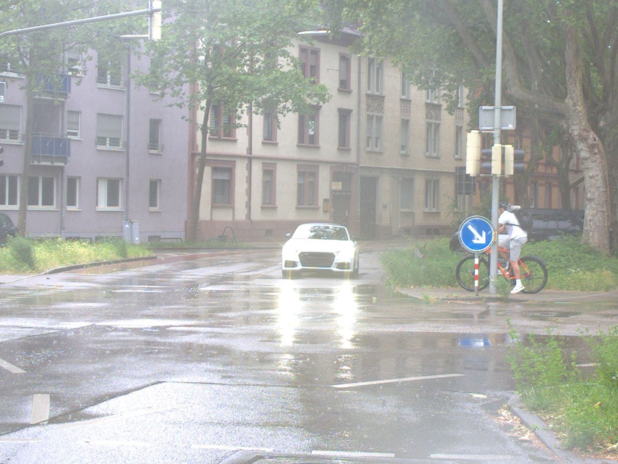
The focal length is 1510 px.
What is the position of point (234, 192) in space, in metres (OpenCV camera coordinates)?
(-3.75, -1.95, 76.45)

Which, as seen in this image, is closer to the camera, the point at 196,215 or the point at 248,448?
the point at 248,448

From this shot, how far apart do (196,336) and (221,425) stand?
248 inches

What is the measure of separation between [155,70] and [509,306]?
1571 inches

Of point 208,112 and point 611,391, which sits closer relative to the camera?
point 611,391

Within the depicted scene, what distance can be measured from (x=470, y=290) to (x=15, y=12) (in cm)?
3825

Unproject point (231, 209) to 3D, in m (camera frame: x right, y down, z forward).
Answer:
(-3.85, -1.09, 74.93)

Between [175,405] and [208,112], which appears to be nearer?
[175,405]

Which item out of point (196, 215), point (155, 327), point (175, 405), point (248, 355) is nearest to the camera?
point (175, 405)

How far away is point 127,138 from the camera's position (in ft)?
224

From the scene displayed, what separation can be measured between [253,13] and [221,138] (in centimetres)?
1156

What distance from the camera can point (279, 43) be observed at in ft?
210

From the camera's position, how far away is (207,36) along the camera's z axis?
215 ft

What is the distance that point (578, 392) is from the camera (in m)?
11.2

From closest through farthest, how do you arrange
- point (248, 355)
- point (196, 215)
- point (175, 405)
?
1. point (175, 405)
2. point (248, 355)
3. point (196, 215)

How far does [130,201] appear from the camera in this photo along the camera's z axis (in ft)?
226

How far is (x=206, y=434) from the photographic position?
979 centimetres

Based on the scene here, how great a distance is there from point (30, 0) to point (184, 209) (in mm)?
20737

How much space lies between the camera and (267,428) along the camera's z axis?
33.1ft

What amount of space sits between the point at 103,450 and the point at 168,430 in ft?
2.97

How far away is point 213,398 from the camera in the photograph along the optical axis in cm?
1166

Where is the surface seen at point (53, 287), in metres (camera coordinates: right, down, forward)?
(-5.12, 1.10, 30.22)

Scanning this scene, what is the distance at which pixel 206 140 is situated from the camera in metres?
73.2
